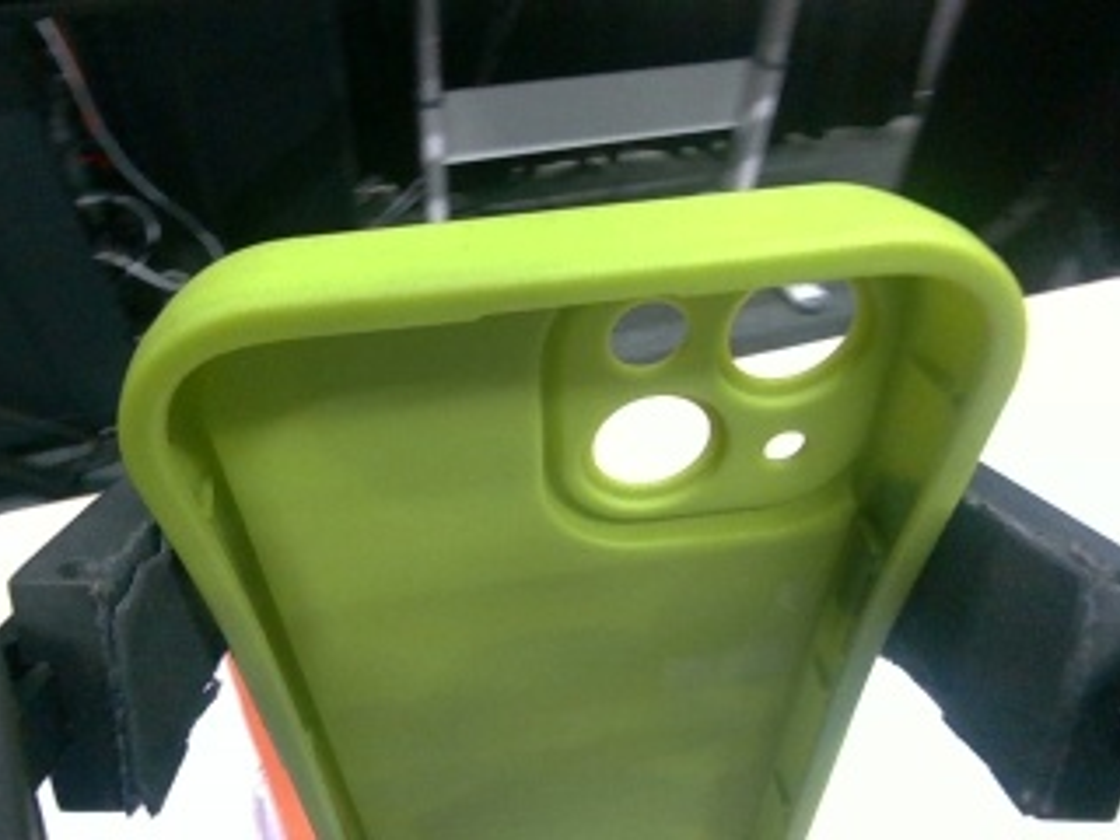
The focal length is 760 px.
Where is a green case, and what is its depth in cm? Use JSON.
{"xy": [551, 645], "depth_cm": 8.9}
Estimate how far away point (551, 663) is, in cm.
9.1
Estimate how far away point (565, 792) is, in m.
0.114
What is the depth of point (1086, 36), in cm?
123.1
